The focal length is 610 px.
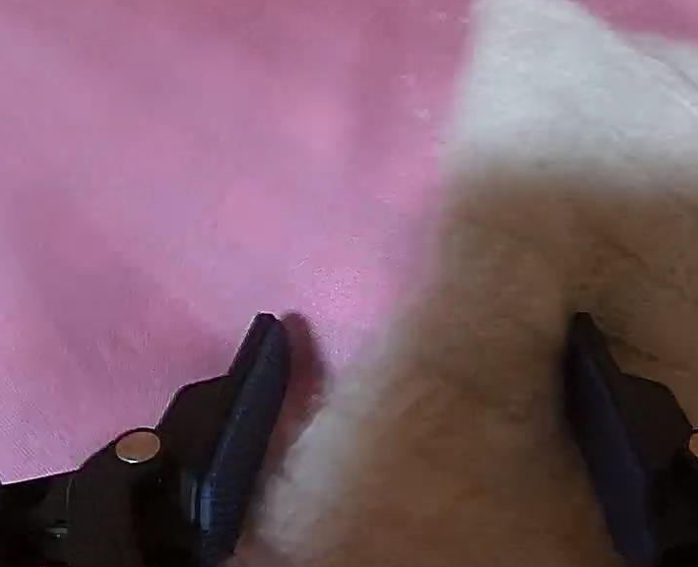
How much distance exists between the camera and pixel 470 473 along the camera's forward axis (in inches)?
3.95

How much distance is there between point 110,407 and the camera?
10.4cm

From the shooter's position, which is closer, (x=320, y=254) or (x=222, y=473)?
(x=222, y=473)

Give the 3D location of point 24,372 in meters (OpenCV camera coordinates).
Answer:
(-0.063, 0.019, 0.105)

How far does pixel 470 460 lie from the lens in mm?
102

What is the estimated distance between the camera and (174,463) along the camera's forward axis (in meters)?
0.083

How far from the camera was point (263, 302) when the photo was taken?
0.382 ft

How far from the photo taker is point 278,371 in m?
0.107

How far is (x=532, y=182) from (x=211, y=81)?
0.275 feet

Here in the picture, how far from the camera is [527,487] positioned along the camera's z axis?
9.9cm

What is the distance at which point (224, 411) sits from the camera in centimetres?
9.1

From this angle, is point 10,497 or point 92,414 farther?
point 92,414

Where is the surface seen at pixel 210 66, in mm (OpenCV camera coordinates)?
(-38, -55, 149)

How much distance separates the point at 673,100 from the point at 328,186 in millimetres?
90

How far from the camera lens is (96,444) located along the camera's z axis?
0.100 metres

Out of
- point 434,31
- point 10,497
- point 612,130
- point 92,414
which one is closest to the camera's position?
point 10,497

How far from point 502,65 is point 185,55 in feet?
0.277

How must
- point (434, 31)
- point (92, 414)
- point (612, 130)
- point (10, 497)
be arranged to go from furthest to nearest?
point (434, 31)
point (612, 130)
point (92, 414)
point (10, 497)

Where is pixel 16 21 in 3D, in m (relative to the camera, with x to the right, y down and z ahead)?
(-0.108, -0.076, 0.157)

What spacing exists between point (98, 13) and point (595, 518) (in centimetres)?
18.2
